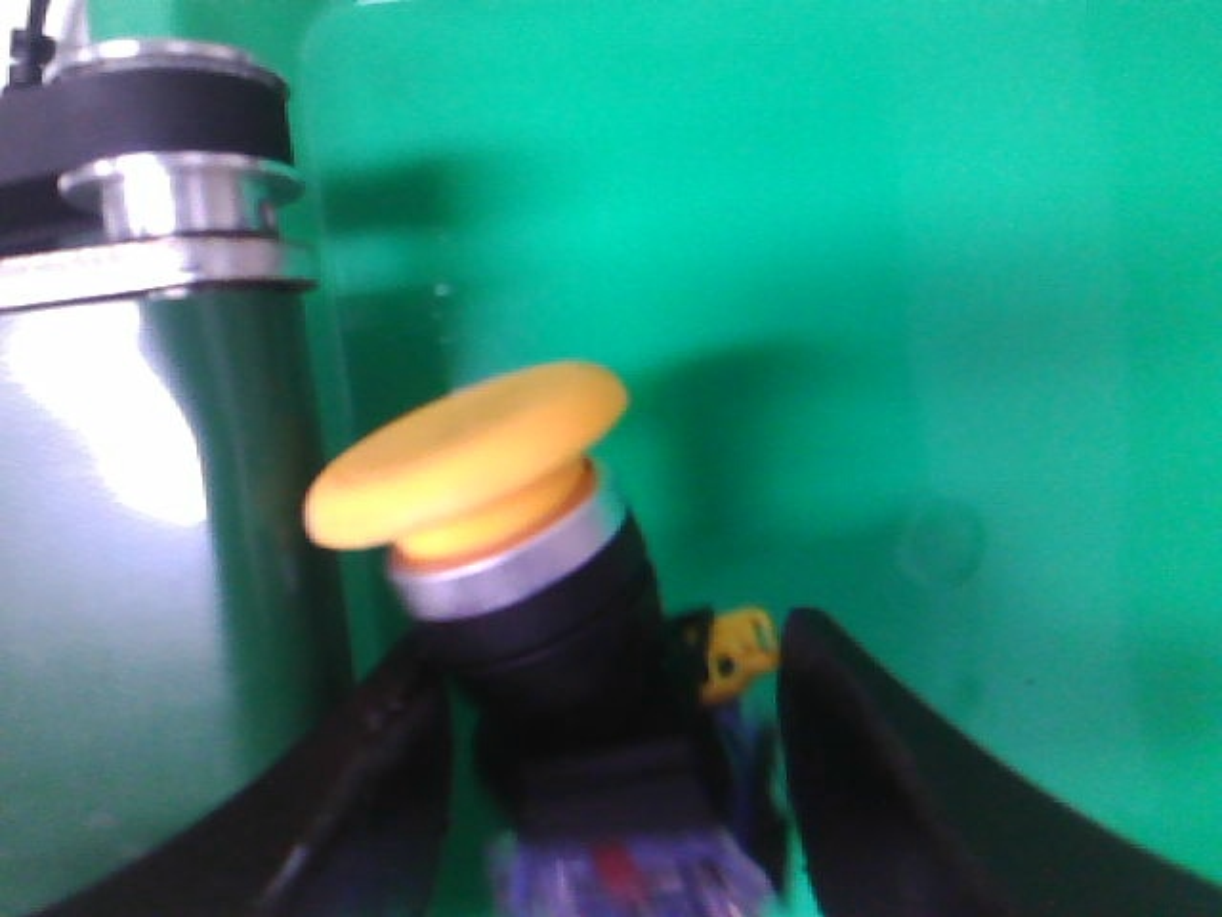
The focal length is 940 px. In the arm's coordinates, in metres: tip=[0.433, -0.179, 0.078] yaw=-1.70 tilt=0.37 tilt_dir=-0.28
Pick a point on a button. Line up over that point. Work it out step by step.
Button: pixel (497, 518)
Going straight down, the gripper lands at: (628, 694)
Offset right in the image: about -0.014 m
Offset up in the image: about 0.023 m
Image right, in the arm's axes = (cos(yaw), sin(yaw)) = (cos(-1.70), sin(-1.70)) = (-0.129, -0.992)
Image up, in the arm's axes = (-sin(yaw), cos(yaw)) = (0.992, -0.129)
Move = offset right * image right + offset up * image up = -0.014 * (-0.129, -0.992) + 0.023 * (0.992, -0.129) = (0.025, 0.011) m
Target = tip + move = (0.433, -0.179) + (0.025, 0.011) = (0.458, -0.168) m
Length of the move = sqrt(0.025^2 + 0.011^2) = 0.027 m
Lined up before the move (within 0.02 m)? 0.027 >= 0.02, so no
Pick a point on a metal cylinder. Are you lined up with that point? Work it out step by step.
Metal cylinder: pixel (136, 518)
Going straight down, the gripper lands at: (628, 694)
Offset right in the image: about -0.058 m
Offset up in the image: about 0.024 m
Image right, in the arm's axes = (cos(yaw), sin(yaw)) = (cos(-1.70), sin(-1.70)) = (-0.129, -0.992)
Image up, in the arm's axes = (-sin(yaw), cos(yaw)) = (0.992, -0.129)
Move = offset right * image right + offset up * image up = -0.058 * (-0.129, -0.992) + 0.024 * (0.992, -0.129) = (0.031, 0.054) m
Target = tip + move = (0.433, -0.179) + (0.031, 0.054) = (0.464, -0.125) m
Length of the move = sqrt(0.031^2 + 0.054^2) = 0.062 m
Lined up (within 0.02 m)? 0.062 >= 0.02, so no
